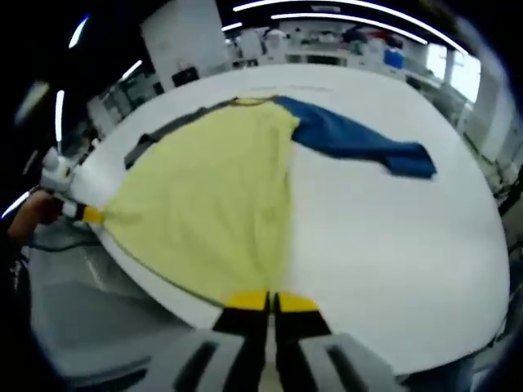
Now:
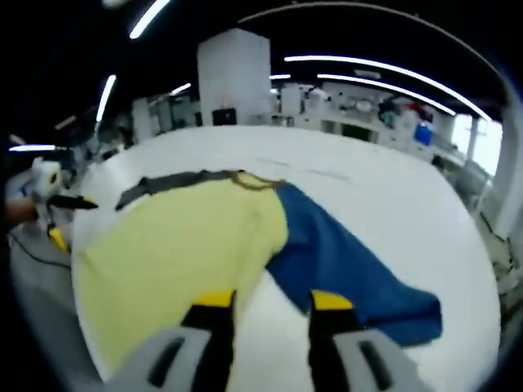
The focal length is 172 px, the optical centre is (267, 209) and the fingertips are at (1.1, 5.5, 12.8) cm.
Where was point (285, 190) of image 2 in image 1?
[281, 99]
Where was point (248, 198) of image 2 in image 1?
[254, 110]
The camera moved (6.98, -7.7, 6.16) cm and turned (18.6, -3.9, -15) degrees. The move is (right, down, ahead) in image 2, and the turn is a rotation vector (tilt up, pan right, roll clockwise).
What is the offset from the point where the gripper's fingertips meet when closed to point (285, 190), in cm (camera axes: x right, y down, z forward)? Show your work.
In image 1: (281, 99)
Lens distortion: too large to triangulate
Depth by eye: about 32.7 cm
Right of the camera = (x - centre x) * depth / focal length = (285 - 267) * 32.7 / 172 = 3.4 cm
Down from the camera = (y - centre y) * depth / focal length = (190 - 209) * 32.7 / 172 = -3.6 cm
From the fingertips = (right, down, depth) - fingertips = (3.4, -3.6, 32.7) - (1.1, 5.5, 12.8) = (2.3, -9.1, 19.9) cm
Is that point where the fingertips would close? no
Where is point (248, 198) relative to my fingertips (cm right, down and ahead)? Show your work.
In image 1: (254, 110)
Lens distortion: large, but it mostly cancels out here
Corrected for the turn = (254, 110) rotated by (-18.6, 3.9, 15) degrees = (283, 175)
Shift in x = 283 - 248 = 35 px
Pixels from centre = 283 - 267 = 16 px
Depth = (focal length * move right - pixels from centre * move ahead) / shift = (172 * 6.98 - 16 * 6.16) / 35 = (1200.56 - 98.56) / 35 = 1102 / 35 = 31.5 cm
Right of the camera: about -3.6 cm
Down from the camera: about -2.1 cm
From the fingertips = (right, down, depth) - fingertips = (-3.6, -2.1, 31.5) - (1.1, 5.5, 12.8) = (-4.7, -7.6, 18.7) cm
Is that point where the fingertips would close? no
